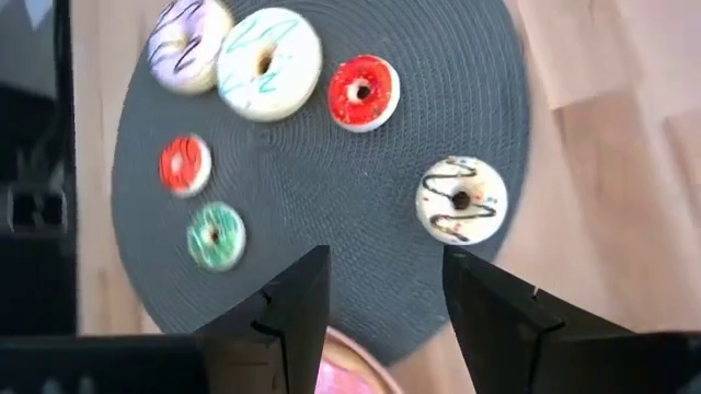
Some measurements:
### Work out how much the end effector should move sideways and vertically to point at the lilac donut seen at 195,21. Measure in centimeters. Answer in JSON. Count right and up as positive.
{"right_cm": -14.3, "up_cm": 9.0}

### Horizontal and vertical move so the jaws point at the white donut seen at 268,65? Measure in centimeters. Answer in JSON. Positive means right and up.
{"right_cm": -7.7, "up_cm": 5.6}

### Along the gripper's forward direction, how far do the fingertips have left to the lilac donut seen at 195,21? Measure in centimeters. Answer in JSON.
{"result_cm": 22.3}

